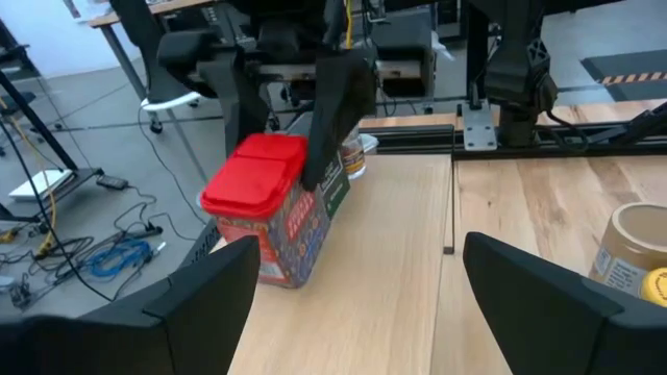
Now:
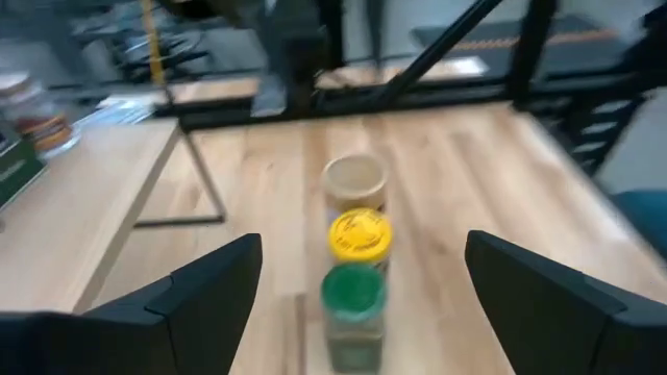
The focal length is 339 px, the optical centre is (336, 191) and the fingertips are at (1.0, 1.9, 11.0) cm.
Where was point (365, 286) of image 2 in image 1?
out of view
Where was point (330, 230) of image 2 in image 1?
[647, 284]
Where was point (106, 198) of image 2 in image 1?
[417, 222]
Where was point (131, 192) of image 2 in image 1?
[439, 217]
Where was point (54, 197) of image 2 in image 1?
[369, 214]
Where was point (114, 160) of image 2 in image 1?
[408, 186]
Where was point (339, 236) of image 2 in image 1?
[664, 292]
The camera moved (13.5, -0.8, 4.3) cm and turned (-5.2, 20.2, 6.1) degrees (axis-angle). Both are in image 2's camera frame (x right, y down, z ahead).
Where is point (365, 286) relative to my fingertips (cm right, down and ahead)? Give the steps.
Same point in image 1: out of view, so can't triangulate
Depth ≈ 22.5 cm
Right of the camera = (x - centre x) · depth / focal length = (365 - 336) · 22.5 / 339 = 1.9 cm
Down from the camera = (y - centre y) · depth / focal length = (286 - 191) · 22.5 / 339 = 6.3 cm
From the fingertips = (right, down, depth) - fingertips = (1.9, 6.3, 22.5) - (1.0, 1.9, 11.0) = (0.9, 4.4, 11.5) cm
Is that point where the fingertips would close? no
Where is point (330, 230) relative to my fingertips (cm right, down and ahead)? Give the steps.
Same point in image 1: (647, 284)
Lens distortion: small
Corrected for the turn = (647, 284) rotated by (5.2, -20.2, -6.1) degrees = (477, 215)
Parallax in x = 477 - 330 = 147 px
Pixels from centre = 477 - 336 = 141 px
Depth = (focal length · move right - pixels from centre · move ahead) / parallax = (339 · 13.5 - 141 · 4.3) / 147 = (4576.5 - 606.3) / 147 = 3970.2 / 147 = 27.0 cm
Right of the camera = (x - centre x) · depth / focal length = (330 - 336) · 27.0 / 339 = -0.5 cm
Down from the camera = (y - centre y) · depth / focal length = (230 - 191) · 27.0 / 339 = 3.1 cm
From the fingertips = (right, down, depth) - fingertips = (-0.5, 3.1, 27.0) - (1.0, 1.9, 11.0) = (-1.5, 1.2, 16.0) cm
Is that point where the fingertips would close? no
